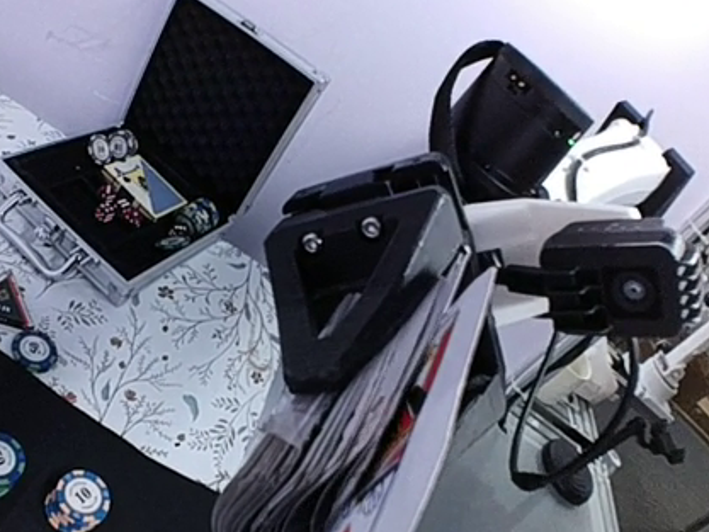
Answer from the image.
Which is the closer of the two, pixel (478, 114) or pixel (60, 60)? pixel (478, 114)
How far away from the viewer does pixel (73, 94) sit in cm? 69.9
What's the range from the camera to pixel (167, 102) in cm? 65.2
Is the distance from the camera to pixel (94, 345) smaller than the distance from the camera to pixel (573, 408)? yes
Let me know the depth of pixel (475, 517). [cm] 62.2
What's the length of the vector from pixel (94, 345) to pixel (60, 60) in cm? 43.9
